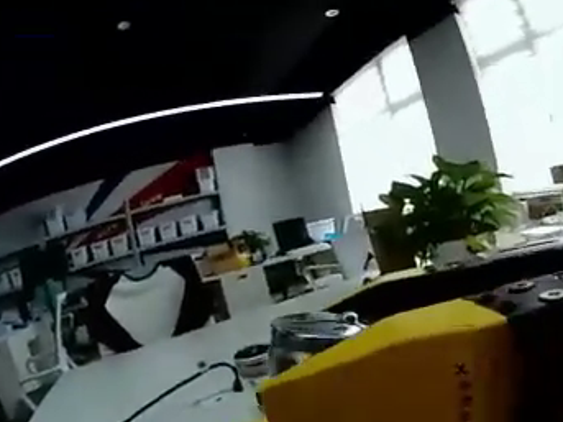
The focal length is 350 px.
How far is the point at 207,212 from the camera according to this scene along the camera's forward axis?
5260mm

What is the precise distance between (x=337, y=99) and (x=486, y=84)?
2.356 metres

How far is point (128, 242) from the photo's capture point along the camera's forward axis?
190.91 inches

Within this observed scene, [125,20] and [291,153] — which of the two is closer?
[125,20]

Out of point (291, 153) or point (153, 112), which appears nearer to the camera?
point (153, 112)

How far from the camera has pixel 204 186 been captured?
528.1cm

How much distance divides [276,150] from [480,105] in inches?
150.44

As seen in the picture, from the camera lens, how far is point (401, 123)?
3370 mm

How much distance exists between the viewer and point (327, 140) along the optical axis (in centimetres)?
479.6

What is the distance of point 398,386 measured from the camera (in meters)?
0.047

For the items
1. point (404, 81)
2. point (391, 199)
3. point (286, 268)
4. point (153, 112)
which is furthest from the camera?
point (286, 268)

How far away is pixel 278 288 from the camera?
12.586 feet

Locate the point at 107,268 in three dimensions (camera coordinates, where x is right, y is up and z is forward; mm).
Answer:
(-2655, -729, 4692)

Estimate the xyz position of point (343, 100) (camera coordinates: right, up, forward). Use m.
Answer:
(0.751, 1.448, 4.300)

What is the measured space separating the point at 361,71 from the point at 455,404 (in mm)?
4137

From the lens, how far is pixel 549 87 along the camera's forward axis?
177.6cm

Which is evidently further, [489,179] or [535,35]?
[535,35]

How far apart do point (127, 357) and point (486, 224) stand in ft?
3.752

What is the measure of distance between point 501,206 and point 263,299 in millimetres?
2399

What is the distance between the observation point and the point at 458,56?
2437 mm

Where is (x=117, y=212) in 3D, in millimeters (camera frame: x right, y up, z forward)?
(-2593, 71, 5010)

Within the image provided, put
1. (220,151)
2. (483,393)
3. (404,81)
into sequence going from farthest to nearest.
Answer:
(220,151) > (404,81) > (483,393)

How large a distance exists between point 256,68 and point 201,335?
3.332m
